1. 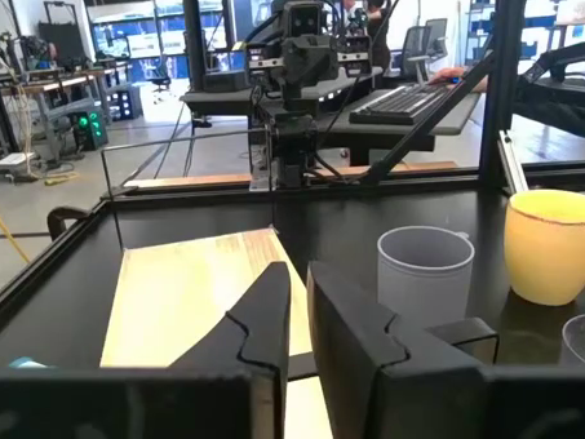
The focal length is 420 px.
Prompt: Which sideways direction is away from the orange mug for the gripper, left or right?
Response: Left.

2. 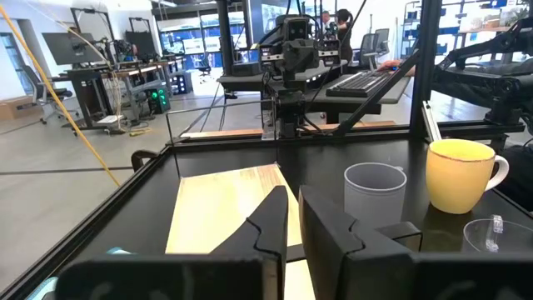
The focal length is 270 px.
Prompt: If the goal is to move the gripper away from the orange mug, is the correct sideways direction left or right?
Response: Left.

